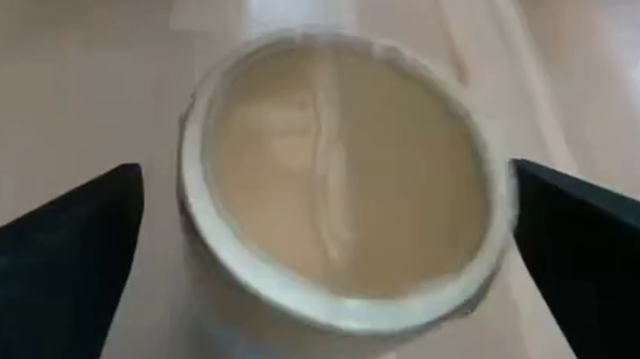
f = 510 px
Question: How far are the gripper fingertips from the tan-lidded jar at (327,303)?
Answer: About 39 mm.

